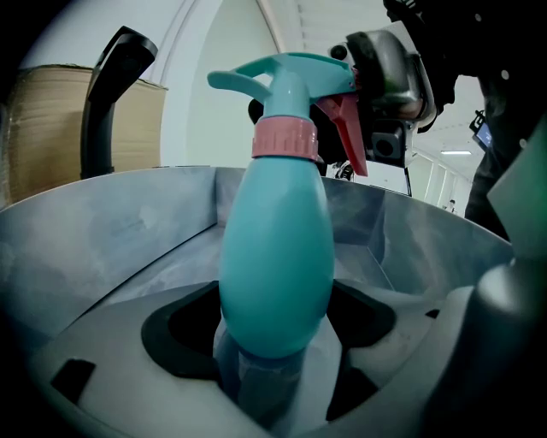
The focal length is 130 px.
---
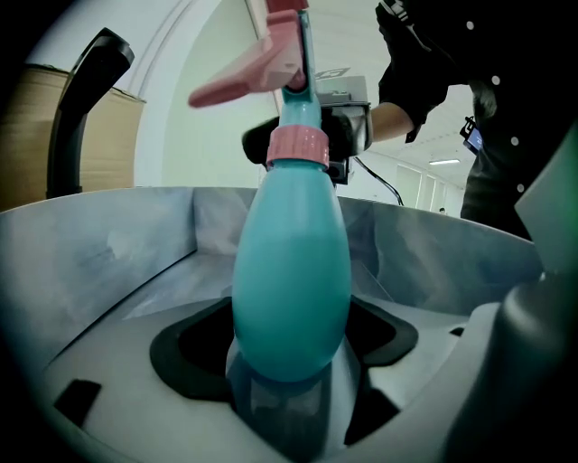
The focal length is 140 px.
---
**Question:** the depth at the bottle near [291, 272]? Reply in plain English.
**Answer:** Somewhere near 64 millimeters.

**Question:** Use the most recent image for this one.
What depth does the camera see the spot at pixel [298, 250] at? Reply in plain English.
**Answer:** About 64 millimeters.

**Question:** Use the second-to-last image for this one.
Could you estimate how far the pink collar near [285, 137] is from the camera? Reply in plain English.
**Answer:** Looks like 67 millimeters.

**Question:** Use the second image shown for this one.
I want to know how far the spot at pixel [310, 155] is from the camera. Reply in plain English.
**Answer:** Roughly 73 millimeters.

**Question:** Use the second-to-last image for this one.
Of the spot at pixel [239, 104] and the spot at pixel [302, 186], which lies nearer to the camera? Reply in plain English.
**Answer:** The spot at pixel [302, 186].

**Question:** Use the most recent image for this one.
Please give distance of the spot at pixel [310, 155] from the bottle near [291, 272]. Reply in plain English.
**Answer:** Looks like 66 millimeters.

